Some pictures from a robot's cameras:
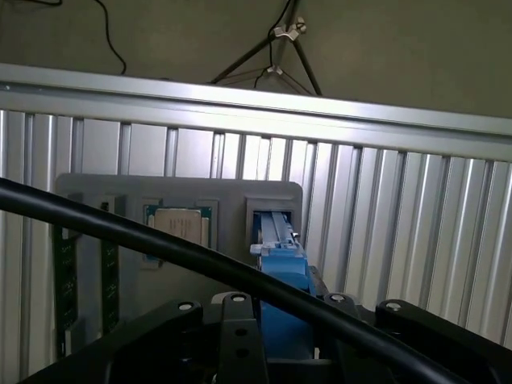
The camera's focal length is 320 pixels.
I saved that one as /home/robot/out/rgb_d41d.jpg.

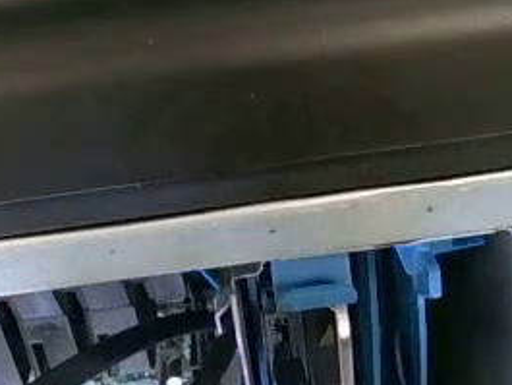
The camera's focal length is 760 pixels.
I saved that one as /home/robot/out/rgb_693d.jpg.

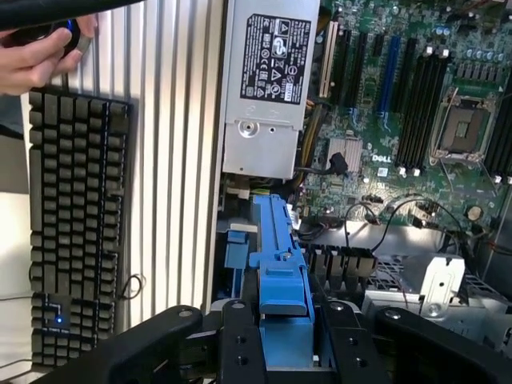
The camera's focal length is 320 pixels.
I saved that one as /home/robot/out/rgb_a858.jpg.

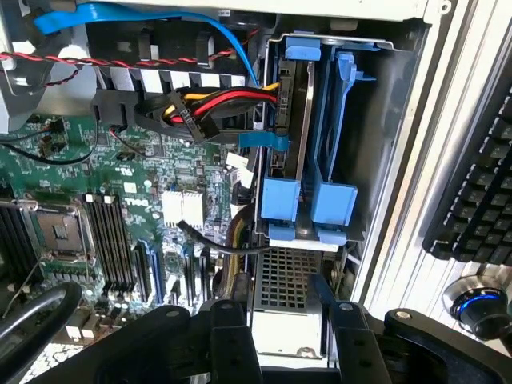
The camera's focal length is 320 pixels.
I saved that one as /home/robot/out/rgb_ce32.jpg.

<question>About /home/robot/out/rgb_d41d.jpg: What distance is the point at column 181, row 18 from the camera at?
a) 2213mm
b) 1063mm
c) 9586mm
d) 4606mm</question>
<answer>b)</answer>
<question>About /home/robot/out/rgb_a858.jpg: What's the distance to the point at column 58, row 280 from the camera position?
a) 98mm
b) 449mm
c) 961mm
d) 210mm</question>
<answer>b)</answer>
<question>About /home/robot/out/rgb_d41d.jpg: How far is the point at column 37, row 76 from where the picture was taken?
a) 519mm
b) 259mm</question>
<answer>b)</answer>
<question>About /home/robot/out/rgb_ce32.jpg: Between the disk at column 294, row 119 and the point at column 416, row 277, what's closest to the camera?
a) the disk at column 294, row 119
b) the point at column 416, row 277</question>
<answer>a)</answer>
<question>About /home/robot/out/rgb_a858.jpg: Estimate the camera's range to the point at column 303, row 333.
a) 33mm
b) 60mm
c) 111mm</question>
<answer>c)</answer>
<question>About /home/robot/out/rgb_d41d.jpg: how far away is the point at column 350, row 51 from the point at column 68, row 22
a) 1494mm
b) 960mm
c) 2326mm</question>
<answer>b)</answer>
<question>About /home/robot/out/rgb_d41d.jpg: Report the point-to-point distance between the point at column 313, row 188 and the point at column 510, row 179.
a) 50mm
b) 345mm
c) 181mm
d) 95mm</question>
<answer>c)</answer>
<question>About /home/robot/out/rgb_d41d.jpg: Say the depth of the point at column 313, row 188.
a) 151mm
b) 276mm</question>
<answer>b)</answer>
